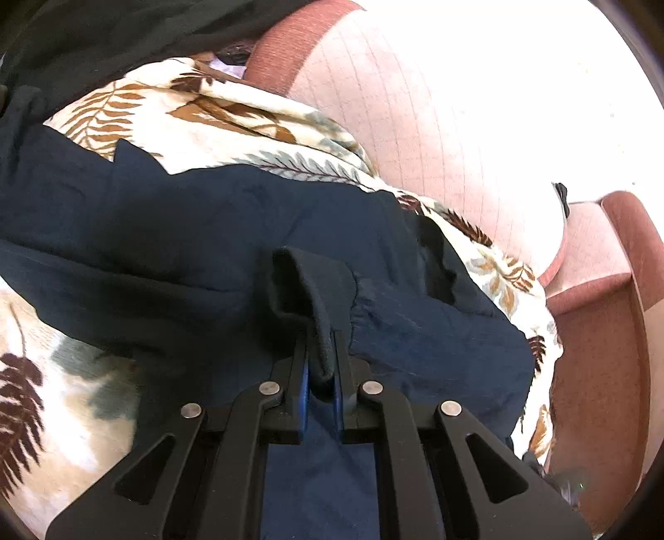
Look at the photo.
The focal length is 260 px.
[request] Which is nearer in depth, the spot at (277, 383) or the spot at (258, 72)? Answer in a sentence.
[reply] The spot at (277, 383) is closest.
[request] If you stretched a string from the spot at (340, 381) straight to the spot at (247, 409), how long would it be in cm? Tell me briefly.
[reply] About 3.4 cm apart.
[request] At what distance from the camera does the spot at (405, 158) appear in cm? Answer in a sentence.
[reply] Its depth is about 33.2 cm.
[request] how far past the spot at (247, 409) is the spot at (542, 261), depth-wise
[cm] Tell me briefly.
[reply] Around 33.2 cm deeper.
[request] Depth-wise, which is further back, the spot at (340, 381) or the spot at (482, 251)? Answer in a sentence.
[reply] That's the spot at (482, 251).
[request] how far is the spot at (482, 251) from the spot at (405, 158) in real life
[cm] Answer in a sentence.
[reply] It comes to 21.4 cm.
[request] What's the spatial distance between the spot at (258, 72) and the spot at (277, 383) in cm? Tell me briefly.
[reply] Estimated: 38.0 cm.
